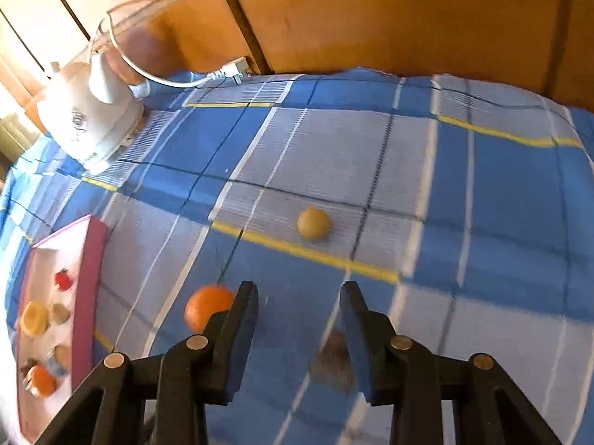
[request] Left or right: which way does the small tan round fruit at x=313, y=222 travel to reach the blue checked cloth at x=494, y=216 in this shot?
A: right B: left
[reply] A: right
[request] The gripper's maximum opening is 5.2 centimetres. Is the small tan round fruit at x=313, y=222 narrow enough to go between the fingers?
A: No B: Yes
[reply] B: Yes
